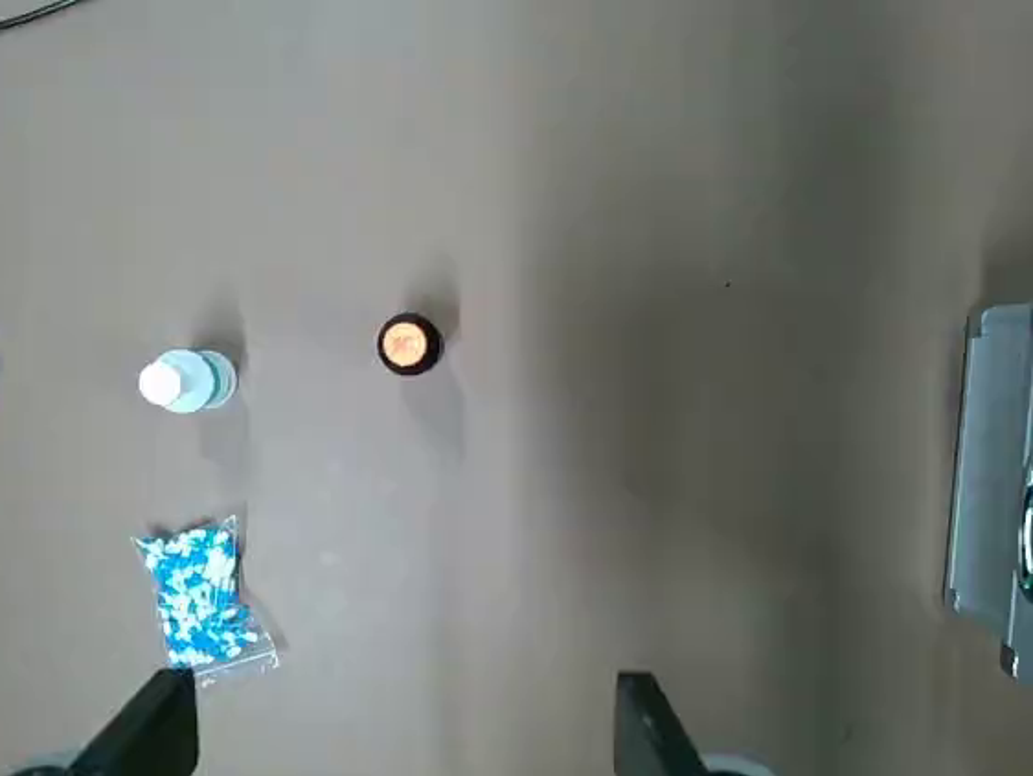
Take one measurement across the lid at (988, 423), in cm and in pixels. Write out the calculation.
Physical size ≈ 24.5 cm
Edge pixels: (988, 308), (988, 629)
Apparent size = 629 - 308 = 321 px
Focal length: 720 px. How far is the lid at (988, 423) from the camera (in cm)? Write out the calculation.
Distance = focal length · physical size / apparent size = 720 · 24.5 / 321 = 55.0 cm
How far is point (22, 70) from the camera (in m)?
0.553
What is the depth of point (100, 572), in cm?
60.3
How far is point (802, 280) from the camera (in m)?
0.560
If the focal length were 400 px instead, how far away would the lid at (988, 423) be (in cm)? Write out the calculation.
Distance = focal length · physical size / apparent size = 400 · 24.5 / 321 = 30.5 cm
